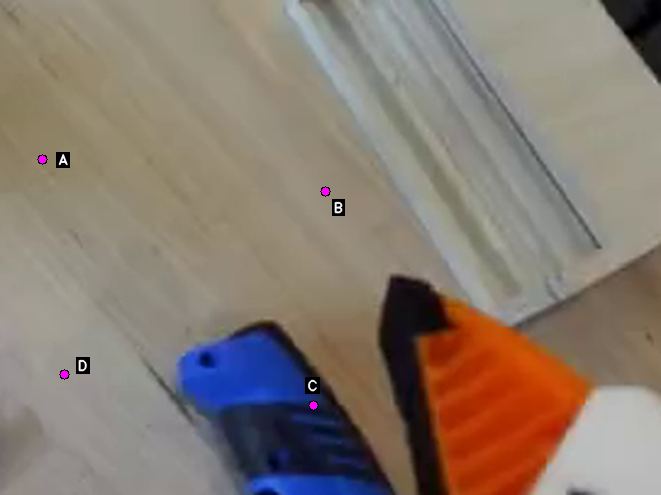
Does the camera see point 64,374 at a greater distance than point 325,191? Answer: no
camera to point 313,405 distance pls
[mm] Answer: 313 millimeters
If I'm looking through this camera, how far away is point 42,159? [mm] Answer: 344 millimeters
